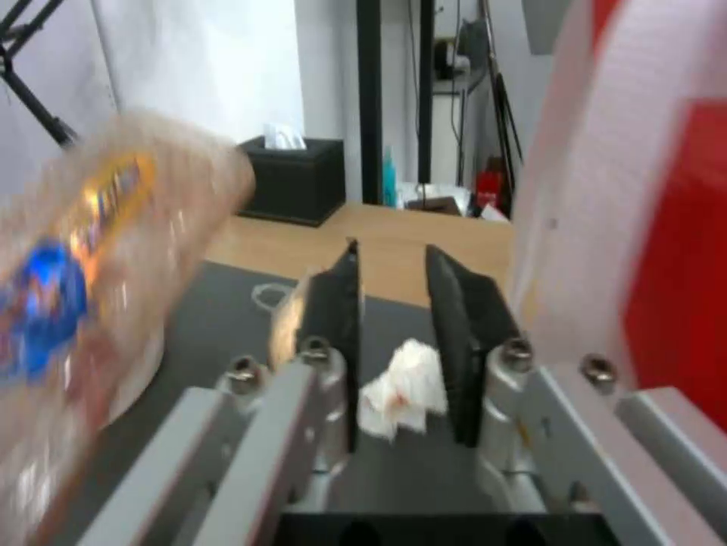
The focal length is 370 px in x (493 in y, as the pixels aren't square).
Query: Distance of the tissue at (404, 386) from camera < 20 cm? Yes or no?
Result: No.
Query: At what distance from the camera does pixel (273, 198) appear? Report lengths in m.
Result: About 0.716 m.
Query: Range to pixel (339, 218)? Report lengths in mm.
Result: It's about 718 mm away.
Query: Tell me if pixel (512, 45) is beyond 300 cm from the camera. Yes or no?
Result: No.
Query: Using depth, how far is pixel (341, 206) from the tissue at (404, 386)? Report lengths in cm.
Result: Best guess: 47.7 cm.
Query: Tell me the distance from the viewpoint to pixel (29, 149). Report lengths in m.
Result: About 0.870 m.
